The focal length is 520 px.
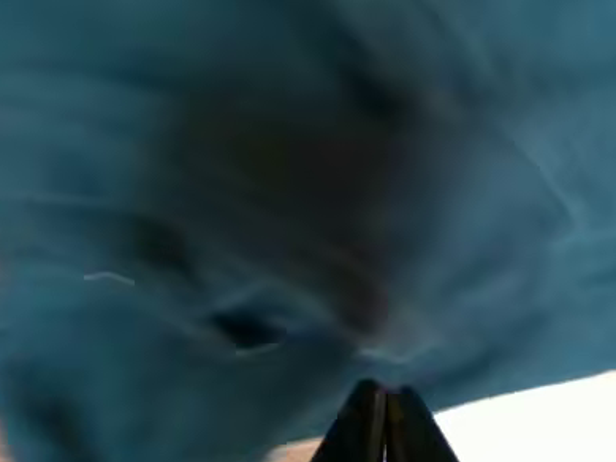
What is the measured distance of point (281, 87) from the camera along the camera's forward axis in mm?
141

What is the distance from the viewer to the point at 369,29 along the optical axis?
133 millimetres

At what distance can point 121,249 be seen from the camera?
161 mm

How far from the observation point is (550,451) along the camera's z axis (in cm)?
16.5

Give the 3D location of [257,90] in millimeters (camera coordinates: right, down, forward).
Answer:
(-13, -38, 142)

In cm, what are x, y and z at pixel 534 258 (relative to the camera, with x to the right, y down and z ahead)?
(6.7, 0.8, 14.5)

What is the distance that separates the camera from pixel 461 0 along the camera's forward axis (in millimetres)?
127

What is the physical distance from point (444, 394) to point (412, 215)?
62mm

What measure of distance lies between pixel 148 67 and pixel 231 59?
0.02 metres

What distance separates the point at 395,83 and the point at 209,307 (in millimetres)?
87

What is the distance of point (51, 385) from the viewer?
0.590ft

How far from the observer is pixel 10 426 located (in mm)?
187

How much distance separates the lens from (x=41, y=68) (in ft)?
0.49

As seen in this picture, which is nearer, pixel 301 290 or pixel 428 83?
pixel 428 83

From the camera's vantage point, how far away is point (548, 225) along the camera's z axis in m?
0.14

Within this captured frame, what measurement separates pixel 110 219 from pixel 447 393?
11.6cm

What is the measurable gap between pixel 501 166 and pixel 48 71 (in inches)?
4.95

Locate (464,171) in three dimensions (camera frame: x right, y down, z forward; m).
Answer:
(0.044, -0.017, 0.140)

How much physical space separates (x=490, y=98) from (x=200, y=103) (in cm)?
7.9

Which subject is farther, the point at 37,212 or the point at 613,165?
the point at 37,212
